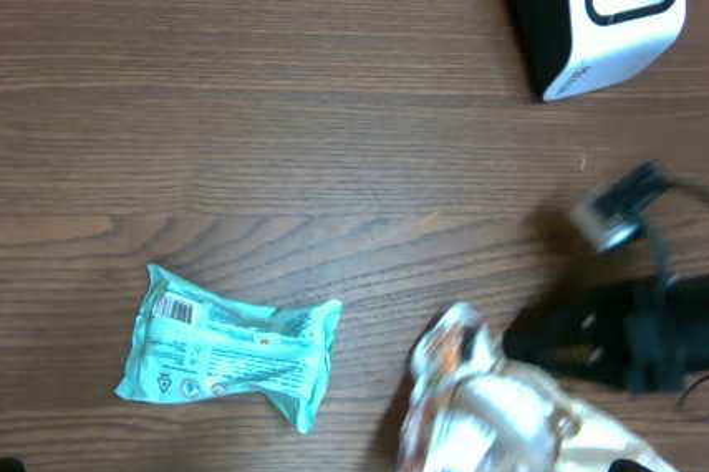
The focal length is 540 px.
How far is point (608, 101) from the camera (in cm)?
41.7
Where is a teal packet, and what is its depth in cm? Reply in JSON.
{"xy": [217, 346], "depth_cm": 32.6}
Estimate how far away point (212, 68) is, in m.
0.369
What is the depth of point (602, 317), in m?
0.331
